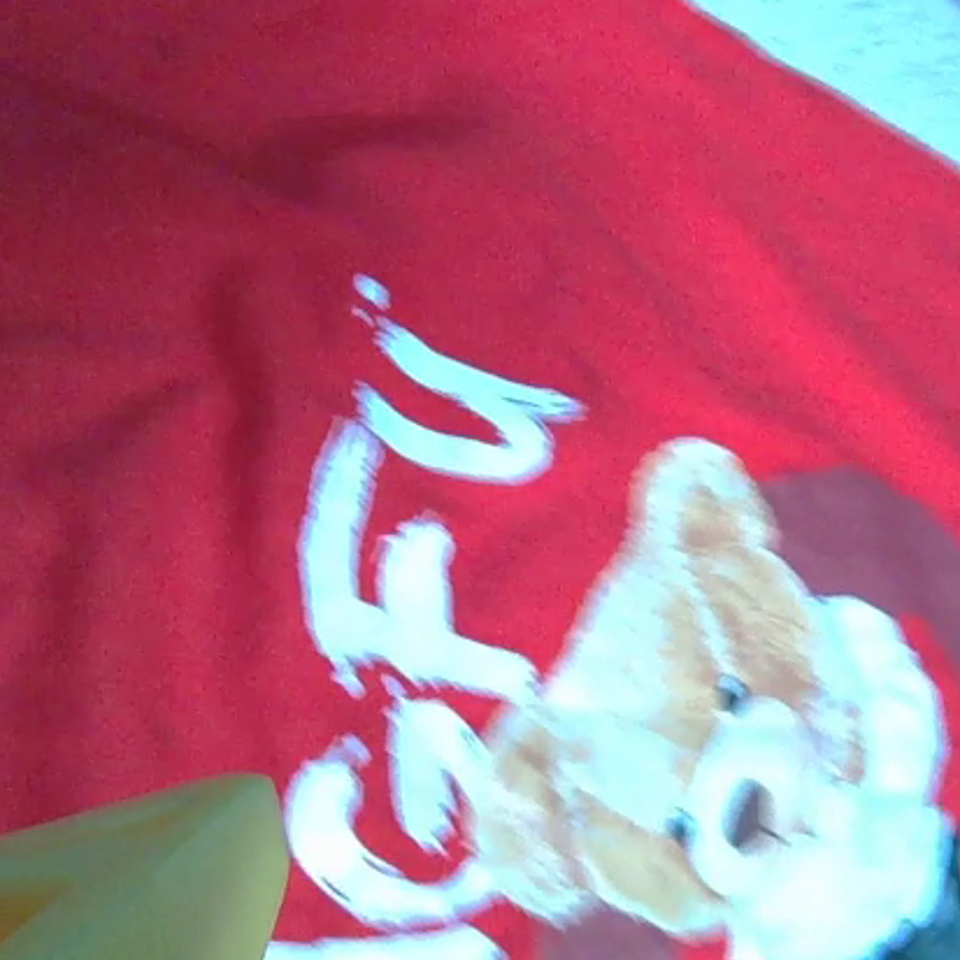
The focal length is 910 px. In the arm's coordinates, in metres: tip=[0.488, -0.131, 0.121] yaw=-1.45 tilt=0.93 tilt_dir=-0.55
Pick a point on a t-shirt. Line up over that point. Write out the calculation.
T-shirt: at (145, 289)
Spot straight below the gripper: (276, 760)
Error right in the picture ≈ -0.033 m
Error up in the picture ≈ 0.089 m
Picture right, in the arm's axes = (cos(yaw), sin(yaw)) = (cos(-1.45), sin(-1.45)) = (0.121, -0.993)
Picture up, in the arm's axes = (-sin(yaw), cos(yaw)) = (0.993, 0.121)
Move = error right × picture right + error up × picture up = -0.033 × (0.121, -0.993) + 0.089 × (0.993, 0.121) = (0.084, 0.044) m
Target = tip + move = (0.488, -0.131) + (0.084, 0.044) = (0.572, -0.087) m
Length of the move = √(0.084² + 0.044²) = 0.095 m
Lined up already (within 0.02 m)? 0.095 ≥ 0.02, so no
